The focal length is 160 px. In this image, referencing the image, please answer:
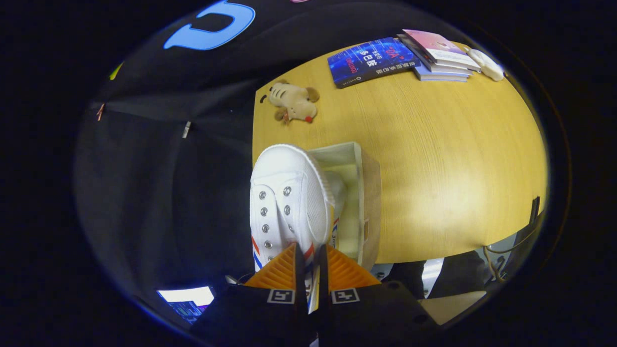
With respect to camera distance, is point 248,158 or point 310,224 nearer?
point 310,224

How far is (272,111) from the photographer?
599 mm

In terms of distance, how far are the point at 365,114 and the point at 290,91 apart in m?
0.251

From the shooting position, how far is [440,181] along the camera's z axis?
10.64 inches

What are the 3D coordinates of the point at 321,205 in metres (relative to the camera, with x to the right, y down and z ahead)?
(0.012, 0.034, 0.146)

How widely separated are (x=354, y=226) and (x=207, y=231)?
29.46 inches

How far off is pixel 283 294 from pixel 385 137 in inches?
15.46

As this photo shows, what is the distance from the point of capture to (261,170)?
6.49 inches

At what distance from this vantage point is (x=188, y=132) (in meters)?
0.697

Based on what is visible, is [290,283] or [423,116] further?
[423,116]

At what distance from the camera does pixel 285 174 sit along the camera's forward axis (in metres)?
0.152

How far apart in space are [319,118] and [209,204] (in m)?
0.716

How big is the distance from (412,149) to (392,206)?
15.7 centimetres

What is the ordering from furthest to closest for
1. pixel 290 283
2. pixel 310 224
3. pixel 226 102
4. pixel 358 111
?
pixel 226 102 > pixel 358 111 > pixel 310 224 > pixel 290 283

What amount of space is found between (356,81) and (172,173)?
0.914 metres

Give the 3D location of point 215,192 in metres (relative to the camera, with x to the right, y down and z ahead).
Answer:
(-0.496, 0.107, 0.767)

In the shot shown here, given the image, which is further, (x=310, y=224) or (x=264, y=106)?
(x=264, y=106)

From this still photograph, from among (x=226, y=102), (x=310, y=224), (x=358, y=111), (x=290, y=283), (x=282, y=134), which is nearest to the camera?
(x=290, y=283)

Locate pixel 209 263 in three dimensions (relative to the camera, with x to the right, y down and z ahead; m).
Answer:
(-0.553, 0.555, 0.636)

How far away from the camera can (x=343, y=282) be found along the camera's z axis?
7.6 cm

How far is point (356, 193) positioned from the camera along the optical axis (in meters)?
0.376

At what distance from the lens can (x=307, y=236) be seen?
131 mm

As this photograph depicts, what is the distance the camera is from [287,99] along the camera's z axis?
1.496 ft
